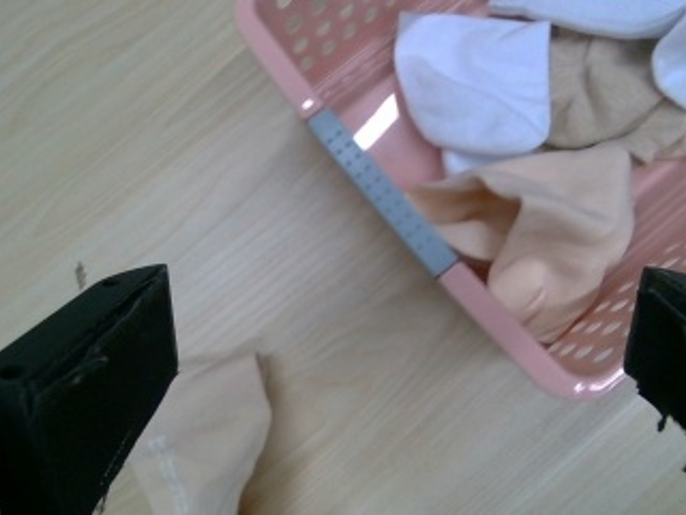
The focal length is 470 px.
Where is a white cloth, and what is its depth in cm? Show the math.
Pixel: (472, 61)
Endpoints: (404, 93), (547, 93)
Size in pixels = 547 − 404 = 143 px
Actual size ≈ 7.4 cm
Distance = focal length × actual size / size in pixels = 470 × 7.4 / 143 = 24.3 cm
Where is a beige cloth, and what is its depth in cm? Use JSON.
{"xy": [532, 213], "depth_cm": 18.3}
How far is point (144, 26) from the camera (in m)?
0.292
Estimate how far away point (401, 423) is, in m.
0.240
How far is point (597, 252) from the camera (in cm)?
19.5
